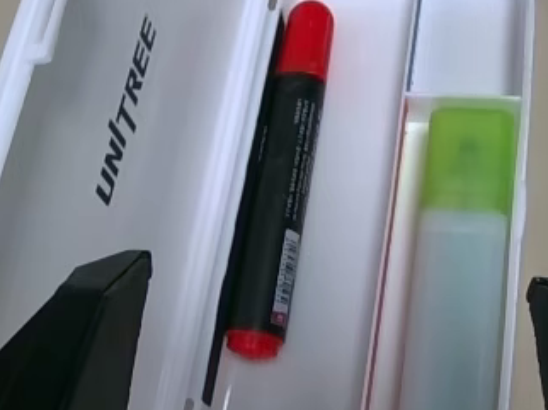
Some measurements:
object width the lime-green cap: 0.026 m
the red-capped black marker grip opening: 0.016 m
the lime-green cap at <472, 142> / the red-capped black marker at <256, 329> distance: 0.087 m
